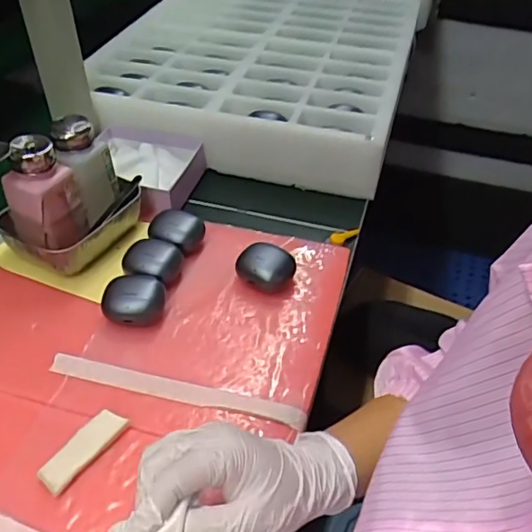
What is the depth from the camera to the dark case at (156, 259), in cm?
56.4
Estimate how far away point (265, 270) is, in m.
0.55
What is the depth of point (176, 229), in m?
0.58
